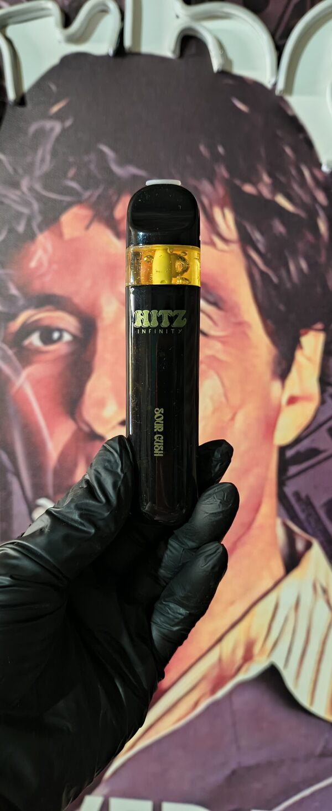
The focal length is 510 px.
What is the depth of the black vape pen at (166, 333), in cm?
16.1
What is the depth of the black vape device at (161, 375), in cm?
16.1
